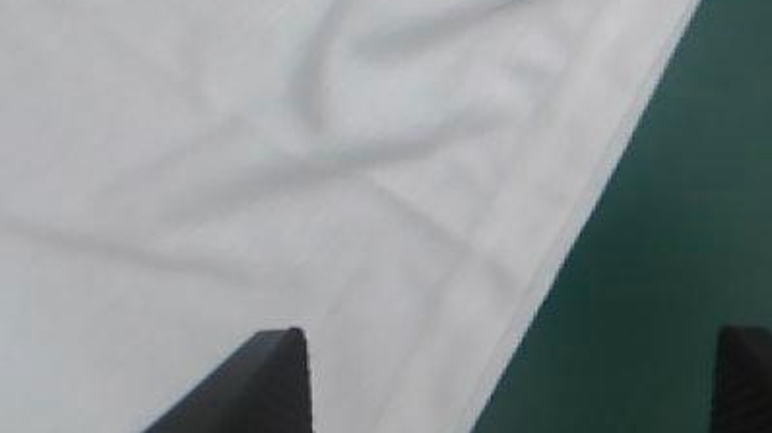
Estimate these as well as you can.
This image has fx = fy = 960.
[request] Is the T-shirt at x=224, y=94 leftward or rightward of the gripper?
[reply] left
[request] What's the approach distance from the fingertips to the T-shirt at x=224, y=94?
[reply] 7.0 inches
